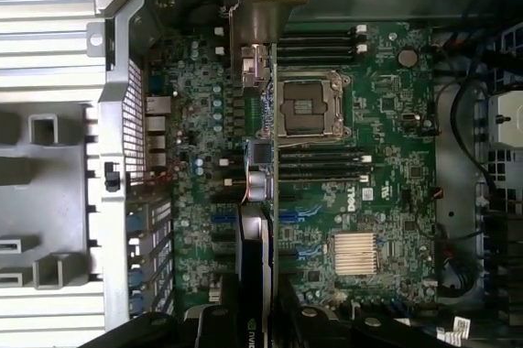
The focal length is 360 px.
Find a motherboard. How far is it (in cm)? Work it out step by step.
Location: (356, 184)
Opposite edges: (162, 170), (434, 165)
Size in the image = sqrt((434 - 162)**2 + (170 - 165)**2) = 272 px
Physical size ~ 29.1 cm
Depth = focal length * physical size / size in the image = 360 * 29.1 / 272 = 38.5 cm
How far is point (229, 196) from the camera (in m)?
0.381
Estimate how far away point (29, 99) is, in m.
0.404
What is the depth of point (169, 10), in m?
0.341
